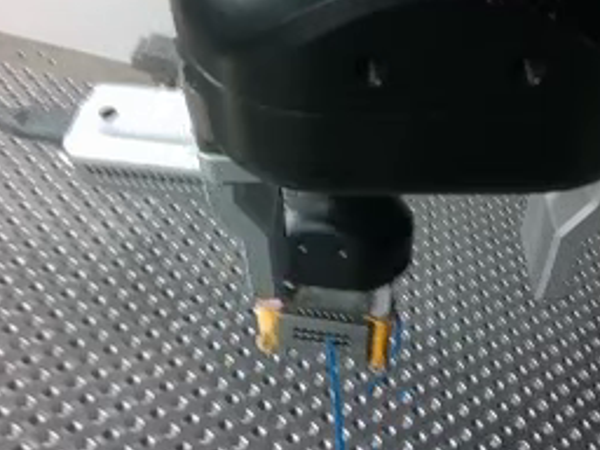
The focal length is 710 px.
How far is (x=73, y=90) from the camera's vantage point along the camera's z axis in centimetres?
69.2

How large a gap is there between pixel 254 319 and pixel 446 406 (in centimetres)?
14.4

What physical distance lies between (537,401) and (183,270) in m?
0.270

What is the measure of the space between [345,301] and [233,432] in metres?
0.134

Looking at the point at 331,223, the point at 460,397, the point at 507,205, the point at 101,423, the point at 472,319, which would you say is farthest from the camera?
the point at 507,205

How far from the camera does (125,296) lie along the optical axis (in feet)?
1.613

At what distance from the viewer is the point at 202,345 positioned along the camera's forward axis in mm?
469

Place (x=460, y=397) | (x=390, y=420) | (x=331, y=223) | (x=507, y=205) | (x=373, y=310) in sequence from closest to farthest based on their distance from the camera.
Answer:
(x=331, y=223)
(x=373, y=310)
(x=390, y=420)
(x=460, y=397)
(x=507, y=205)

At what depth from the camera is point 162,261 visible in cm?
52.7

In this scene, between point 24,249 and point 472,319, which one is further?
point 472,319

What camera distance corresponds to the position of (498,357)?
520 millimetres

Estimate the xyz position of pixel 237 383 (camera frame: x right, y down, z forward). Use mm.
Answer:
(-39, 99, 449)

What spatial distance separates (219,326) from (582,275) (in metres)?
0.344

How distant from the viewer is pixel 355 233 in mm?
298

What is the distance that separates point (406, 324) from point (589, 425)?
145mm

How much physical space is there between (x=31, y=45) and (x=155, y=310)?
1.276 feet

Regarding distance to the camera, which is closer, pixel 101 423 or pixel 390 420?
pixel 101 423

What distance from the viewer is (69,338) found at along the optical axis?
0.451 metres

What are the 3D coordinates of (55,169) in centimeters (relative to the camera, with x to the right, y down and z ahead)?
(-19.5, -4.4, 58.7)

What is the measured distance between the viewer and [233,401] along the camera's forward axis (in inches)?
17.40

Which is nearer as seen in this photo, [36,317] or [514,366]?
[36,317]

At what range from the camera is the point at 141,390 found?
43.1cm

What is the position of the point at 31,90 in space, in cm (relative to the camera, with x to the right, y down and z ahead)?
(-24.5, -12.3, 67.6)
